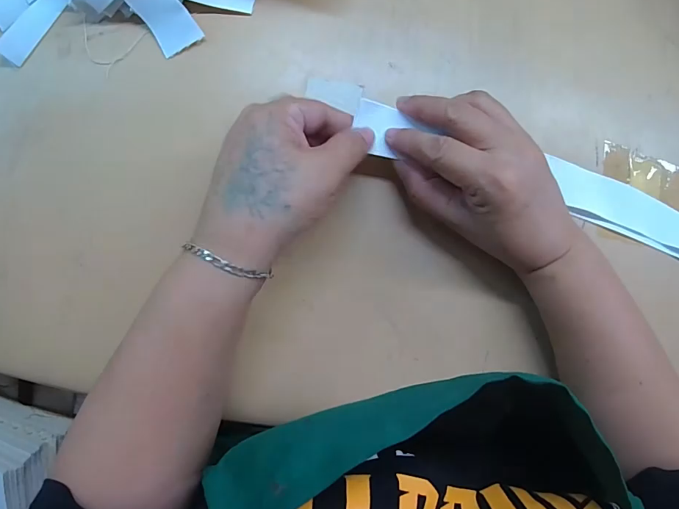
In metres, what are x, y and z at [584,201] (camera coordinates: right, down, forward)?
(0.173, -0.039, 0.284)

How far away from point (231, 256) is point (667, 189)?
33.2 cm

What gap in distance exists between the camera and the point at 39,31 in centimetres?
26.4

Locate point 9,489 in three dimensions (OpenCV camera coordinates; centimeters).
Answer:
(-26.2, 18.6, 25.3)

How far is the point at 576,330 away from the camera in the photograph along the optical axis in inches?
9.21

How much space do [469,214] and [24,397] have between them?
1.453 feet

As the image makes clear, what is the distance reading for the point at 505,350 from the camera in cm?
28.2

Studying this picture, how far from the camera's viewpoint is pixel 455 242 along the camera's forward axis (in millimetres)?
285

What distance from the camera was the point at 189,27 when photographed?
26.1 centimetres

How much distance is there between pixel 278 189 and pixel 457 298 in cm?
14.5

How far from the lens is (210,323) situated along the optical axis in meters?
0.199

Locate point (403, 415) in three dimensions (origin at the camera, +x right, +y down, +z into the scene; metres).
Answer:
(0.026, 0.063, 0.169)

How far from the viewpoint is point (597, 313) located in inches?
8.95

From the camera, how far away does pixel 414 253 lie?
0.286m

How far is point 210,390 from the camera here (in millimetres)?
216
